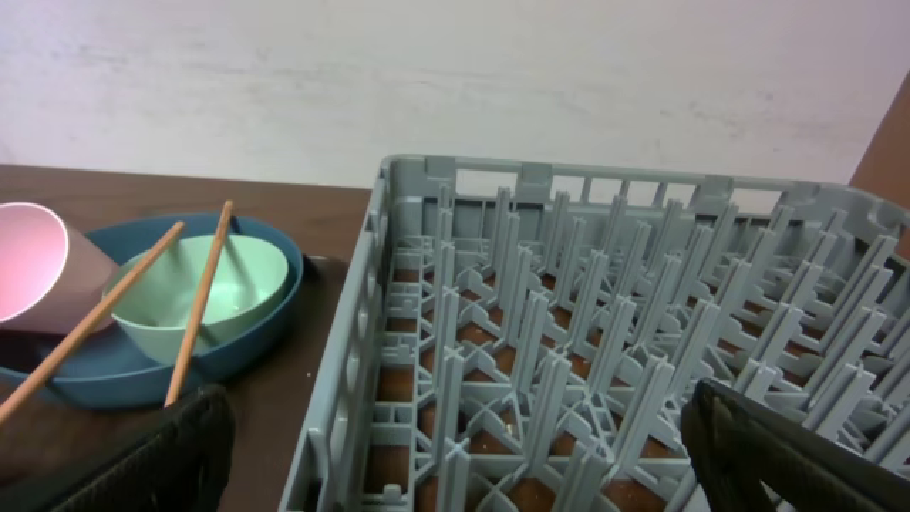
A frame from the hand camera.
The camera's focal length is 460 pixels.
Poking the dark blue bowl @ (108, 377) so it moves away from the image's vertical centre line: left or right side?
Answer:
right
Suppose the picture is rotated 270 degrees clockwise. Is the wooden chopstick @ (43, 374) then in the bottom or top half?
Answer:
bottom
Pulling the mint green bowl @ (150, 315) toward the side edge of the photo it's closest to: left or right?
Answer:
left
